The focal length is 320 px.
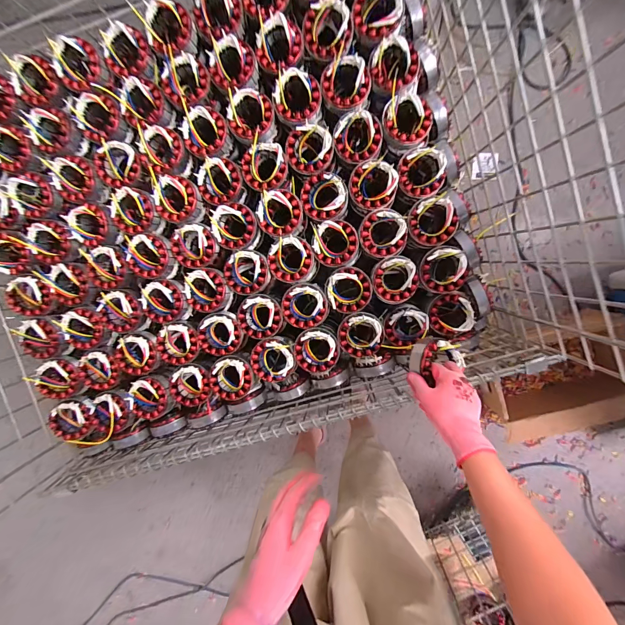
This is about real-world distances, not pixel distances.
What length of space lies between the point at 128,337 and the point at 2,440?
272 millimetres

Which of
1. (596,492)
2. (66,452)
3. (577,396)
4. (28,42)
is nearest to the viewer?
(28,42)

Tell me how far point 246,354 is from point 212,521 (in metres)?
0.805

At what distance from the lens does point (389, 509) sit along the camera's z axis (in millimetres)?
577

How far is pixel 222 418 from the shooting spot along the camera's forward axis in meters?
0.681

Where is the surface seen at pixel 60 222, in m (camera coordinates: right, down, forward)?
(-0.485, -0.174, 0.606)

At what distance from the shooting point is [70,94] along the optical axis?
1.878 feet

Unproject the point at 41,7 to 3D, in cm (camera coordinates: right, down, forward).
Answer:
(-43.0, -48.3, 49.1)

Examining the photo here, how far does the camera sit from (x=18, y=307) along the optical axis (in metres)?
0.634

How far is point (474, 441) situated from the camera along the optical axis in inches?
16.00

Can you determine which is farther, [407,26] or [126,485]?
[126,485]

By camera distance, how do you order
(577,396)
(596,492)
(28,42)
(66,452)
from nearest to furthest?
1. (28,42)
2. (66,452)
3. (577,396)
4. (596,492)

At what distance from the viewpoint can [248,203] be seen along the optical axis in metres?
0.656

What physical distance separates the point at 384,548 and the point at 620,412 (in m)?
0.874

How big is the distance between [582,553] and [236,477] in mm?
1142

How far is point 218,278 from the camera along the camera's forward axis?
61.1 cm

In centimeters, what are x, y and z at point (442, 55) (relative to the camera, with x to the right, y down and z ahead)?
(23.1, -45.7, 56.6)

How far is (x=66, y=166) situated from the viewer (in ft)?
1.940

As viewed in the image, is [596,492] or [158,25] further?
[596,492]

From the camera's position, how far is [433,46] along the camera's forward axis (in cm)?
57.4

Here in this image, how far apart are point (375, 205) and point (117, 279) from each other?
1.688 feet

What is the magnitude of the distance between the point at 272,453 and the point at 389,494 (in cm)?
59.8

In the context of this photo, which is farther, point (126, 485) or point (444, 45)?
point (126, 485)
